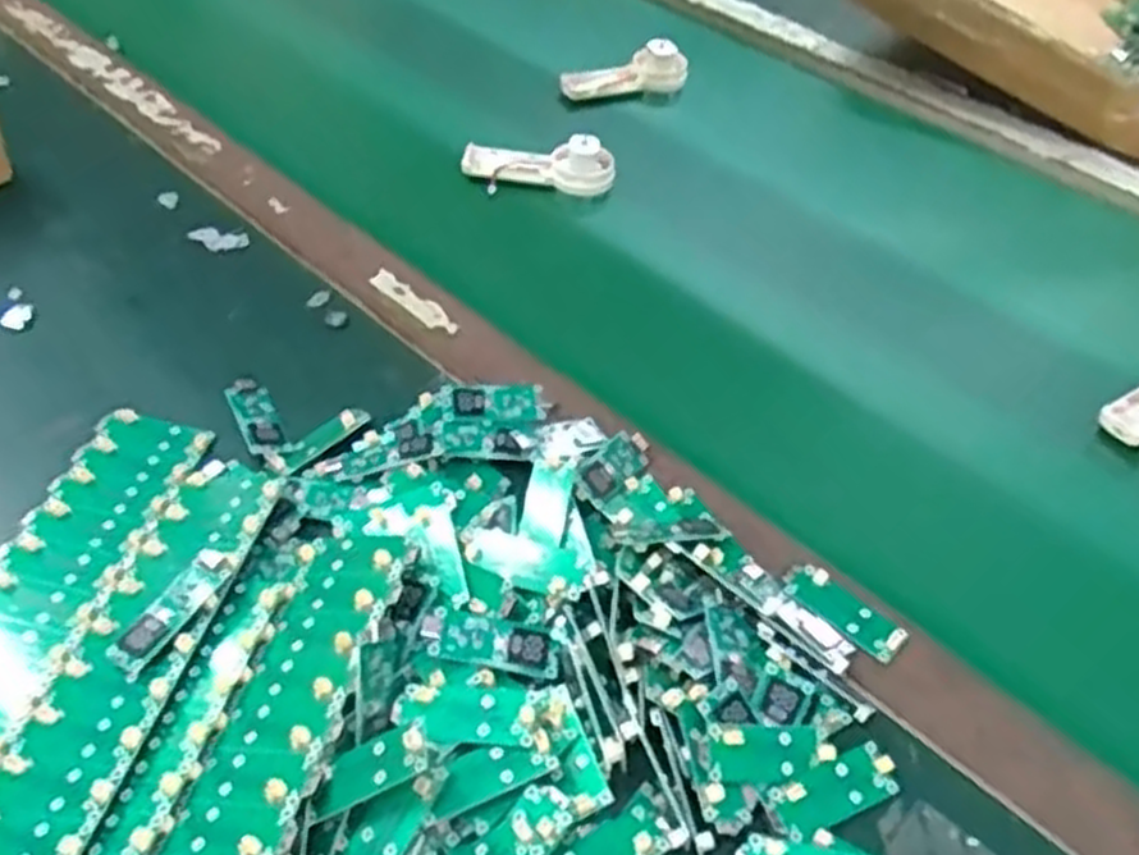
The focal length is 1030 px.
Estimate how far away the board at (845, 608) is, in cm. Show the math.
Endpoints: (789, 571), (898, 652)
Physical size ≈ 5.5 cm
Size in pixels = √((898 − 789)² + (652 − 571)²) = 136 px
Depth = focal length × physical size ÷ size in pixels = 1030 × 5.5 ÷ 136 = 41.7 cm
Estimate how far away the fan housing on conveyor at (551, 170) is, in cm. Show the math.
Endpoints: (459, 166), (615, 166)
Physical size ≈ 9.7 cm
Size in pixels = 615 − 459 = 156 px
Depth = focal length × physical size ÷ size in pixels = 1030 × 9.7 ÷ 156 = 64.0 cm
